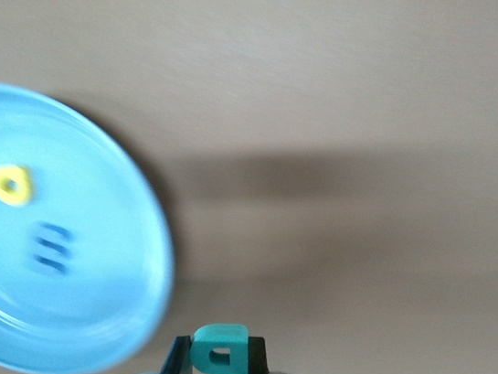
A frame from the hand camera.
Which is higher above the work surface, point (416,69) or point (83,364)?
point (83,364)

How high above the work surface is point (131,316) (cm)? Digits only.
1.8

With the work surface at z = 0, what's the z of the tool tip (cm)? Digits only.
8.7

